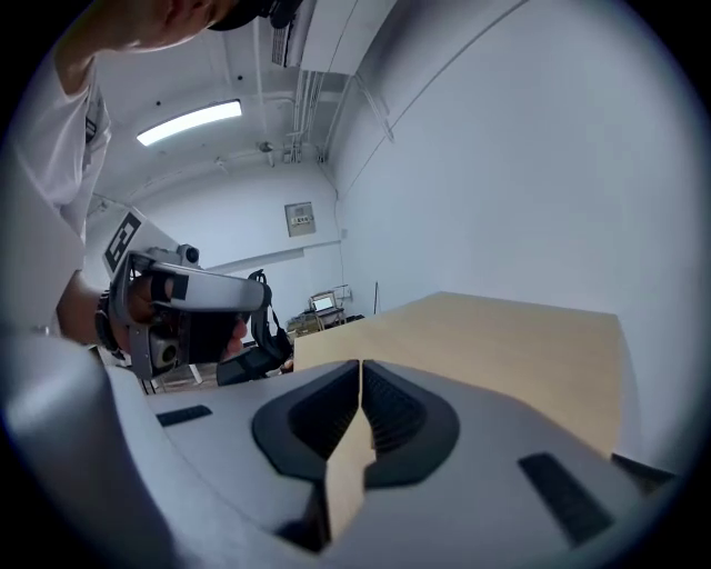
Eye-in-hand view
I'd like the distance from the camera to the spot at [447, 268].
Approx. 101.7 centimeters
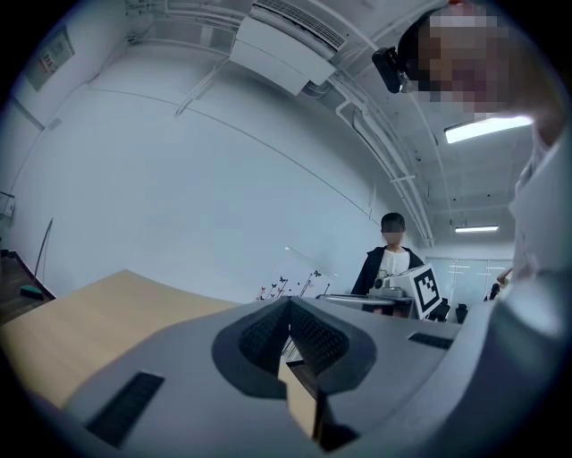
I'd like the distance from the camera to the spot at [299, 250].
Approx. 122.1 centimeters
